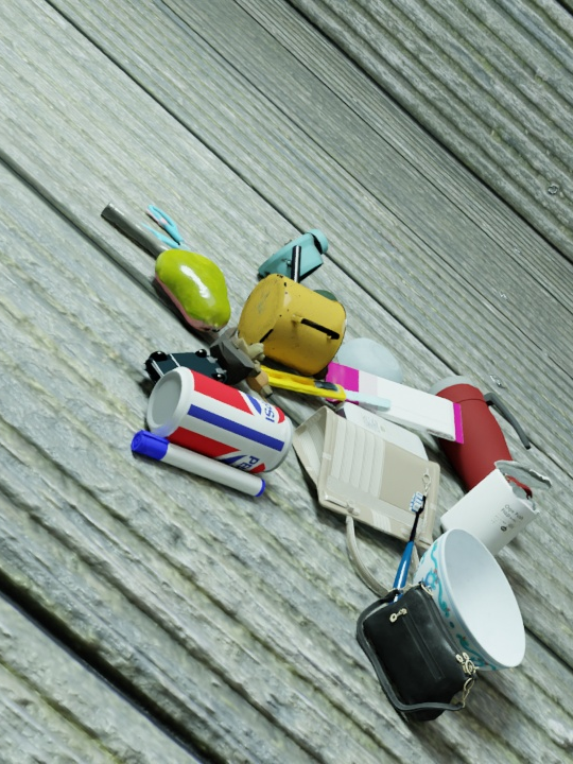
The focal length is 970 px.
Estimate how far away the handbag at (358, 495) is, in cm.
105.1
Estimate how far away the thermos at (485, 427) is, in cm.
131.5
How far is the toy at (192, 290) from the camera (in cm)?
112.3
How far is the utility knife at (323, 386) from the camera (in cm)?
117.7
